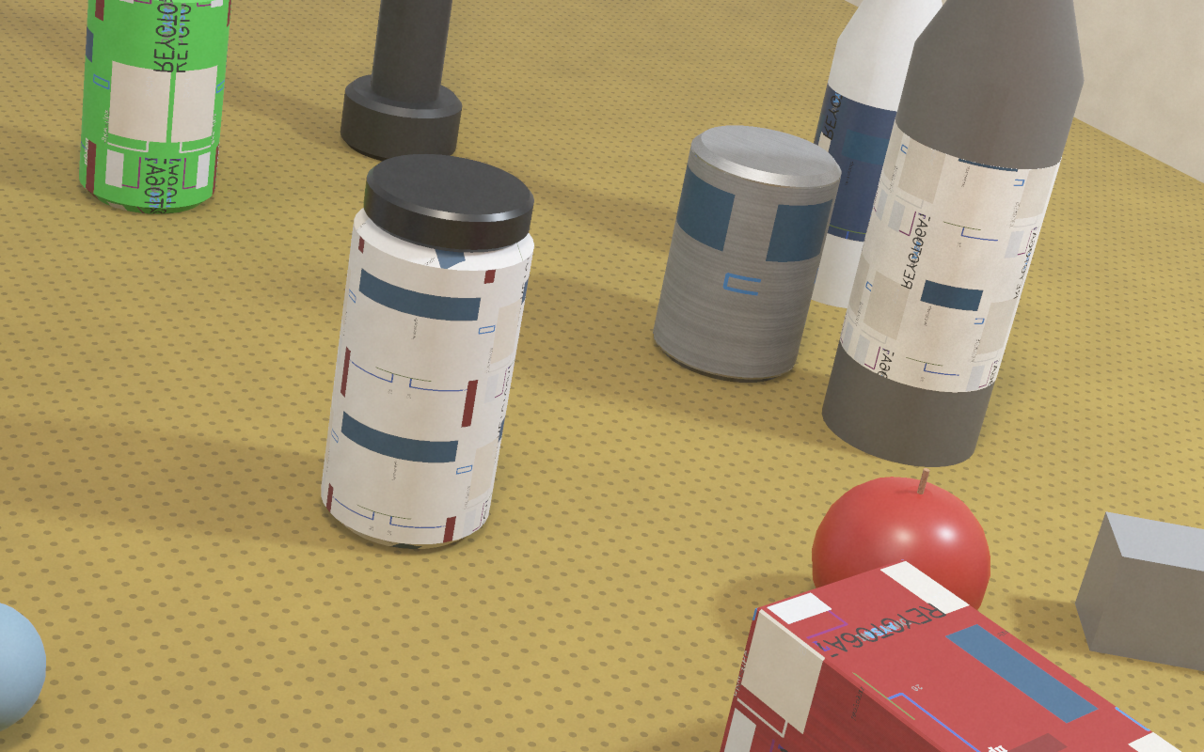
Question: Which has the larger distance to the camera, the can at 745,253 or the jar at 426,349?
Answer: the can

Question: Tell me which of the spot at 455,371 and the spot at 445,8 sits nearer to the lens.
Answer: the spot at 455,371

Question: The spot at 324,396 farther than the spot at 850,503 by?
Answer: 12.0 centimetres

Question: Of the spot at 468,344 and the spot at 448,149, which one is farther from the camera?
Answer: the spot at 448,149

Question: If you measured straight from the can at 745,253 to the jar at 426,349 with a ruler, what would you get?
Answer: 24.4 centimetres

